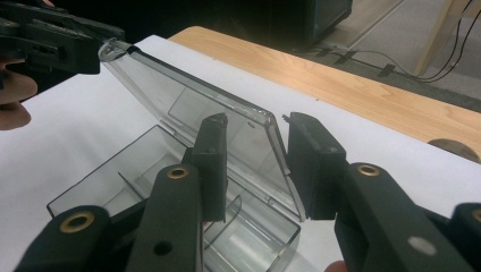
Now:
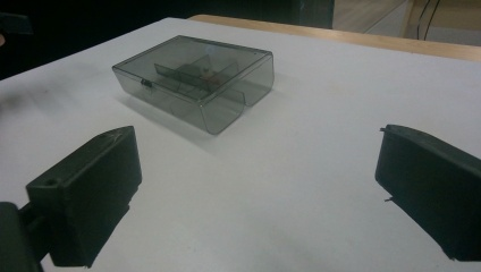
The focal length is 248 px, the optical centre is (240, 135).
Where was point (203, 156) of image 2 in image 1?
out of view
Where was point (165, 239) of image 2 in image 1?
out of view
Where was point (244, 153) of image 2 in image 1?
out of view
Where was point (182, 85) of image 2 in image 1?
hidden
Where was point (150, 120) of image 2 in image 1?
out of view
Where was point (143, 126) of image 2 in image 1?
out of view
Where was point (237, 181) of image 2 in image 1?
out of view
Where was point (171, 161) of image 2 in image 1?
out of view
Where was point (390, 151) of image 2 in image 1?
on the gripper
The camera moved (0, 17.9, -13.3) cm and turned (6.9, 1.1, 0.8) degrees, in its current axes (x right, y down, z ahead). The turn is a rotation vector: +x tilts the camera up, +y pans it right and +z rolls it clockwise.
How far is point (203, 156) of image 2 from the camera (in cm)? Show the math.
Match in image 1: out of view, so can't triangulate
Depth ≈ 24.7 cm
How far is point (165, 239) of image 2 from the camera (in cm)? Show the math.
Match in image 1: out of view, so can't triangulate
Depth ≈ 18.5 cm
